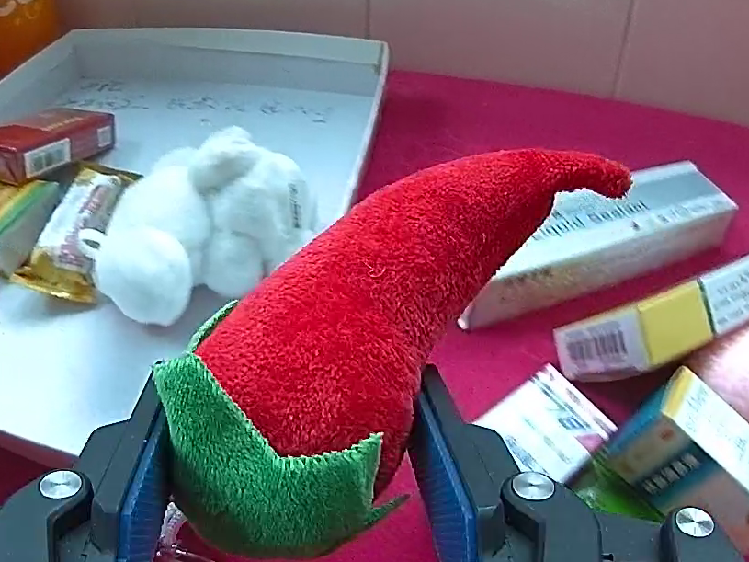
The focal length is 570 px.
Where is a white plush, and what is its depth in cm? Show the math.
Pixel: (231, 206)
Endpoints: (114, 303), (284, 155)
Apparent size = √((284 - 114)² + (303 - 155)²) = 225 px
Actual size ≈ 8.7 cm
Distance from the camera = focal length · actual size / apparent size = 570 · 8.7 / 225 = 22.0 cm
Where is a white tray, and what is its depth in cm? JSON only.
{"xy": [31, 372], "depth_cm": 21.7}
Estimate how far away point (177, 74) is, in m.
0.400
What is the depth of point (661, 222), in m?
0.225
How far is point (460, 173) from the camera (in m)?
0.118
